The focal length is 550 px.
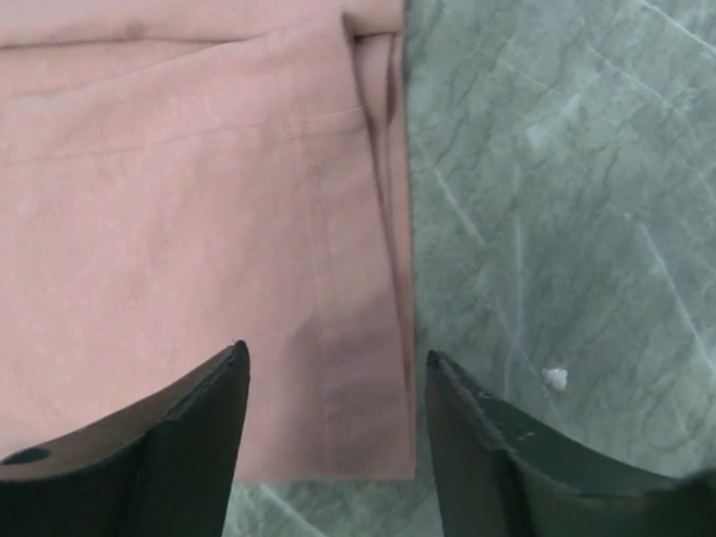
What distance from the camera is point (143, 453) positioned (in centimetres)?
7.7

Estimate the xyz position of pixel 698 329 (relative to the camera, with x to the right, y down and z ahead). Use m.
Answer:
(0.110, 0.020, 0.173)

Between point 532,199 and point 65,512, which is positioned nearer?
point 65,512

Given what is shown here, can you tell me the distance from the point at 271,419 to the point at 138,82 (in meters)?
0.127

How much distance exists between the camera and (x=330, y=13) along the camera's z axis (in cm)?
18.4

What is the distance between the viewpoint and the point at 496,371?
177mm

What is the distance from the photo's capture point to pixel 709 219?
17.6 centimetres

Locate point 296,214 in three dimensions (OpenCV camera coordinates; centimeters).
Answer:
(-2.1, -1.8, 18.7)

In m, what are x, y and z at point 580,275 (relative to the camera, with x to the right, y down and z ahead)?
(0.073, 0.002, 0.178)

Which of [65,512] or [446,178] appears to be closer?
[65,512]

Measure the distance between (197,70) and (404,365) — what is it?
0.125m

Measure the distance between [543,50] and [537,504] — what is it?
0.168 meters

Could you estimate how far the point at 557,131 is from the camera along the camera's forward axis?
18.2cm

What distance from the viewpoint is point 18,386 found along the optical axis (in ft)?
0.625

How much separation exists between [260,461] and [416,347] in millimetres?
66

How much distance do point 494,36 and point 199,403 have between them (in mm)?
154

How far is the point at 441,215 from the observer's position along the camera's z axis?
0.600ft

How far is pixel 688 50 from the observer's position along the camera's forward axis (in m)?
0.180

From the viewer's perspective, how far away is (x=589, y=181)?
18.0 centimetres

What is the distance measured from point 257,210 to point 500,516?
5.63 inches

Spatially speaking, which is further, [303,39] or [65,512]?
[303,39]
